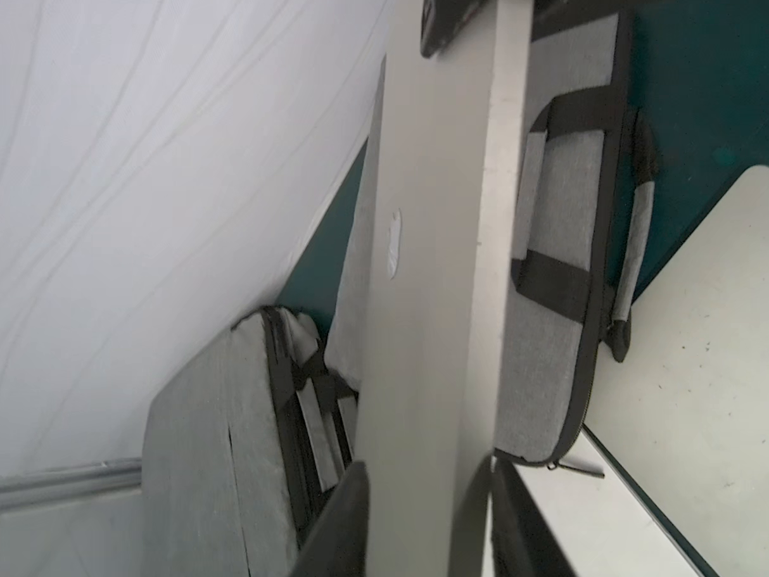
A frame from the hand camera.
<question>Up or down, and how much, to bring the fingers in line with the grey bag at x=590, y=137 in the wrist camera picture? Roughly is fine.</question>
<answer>Up: 0.01 m.</answer>
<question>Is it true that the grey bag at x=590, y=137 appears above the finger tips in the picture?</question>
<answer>Yes.</answer>
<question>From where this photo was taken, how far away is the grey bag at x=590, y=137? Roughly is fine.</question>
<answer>Approx. 0.34 m.</answer>
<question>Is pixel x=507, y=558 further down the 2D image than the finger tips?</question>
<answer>Yes.</answer>
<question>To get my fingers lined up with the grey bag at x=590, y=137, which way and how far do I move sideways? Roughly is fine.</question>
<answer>Right: 0.13 m.</answer>
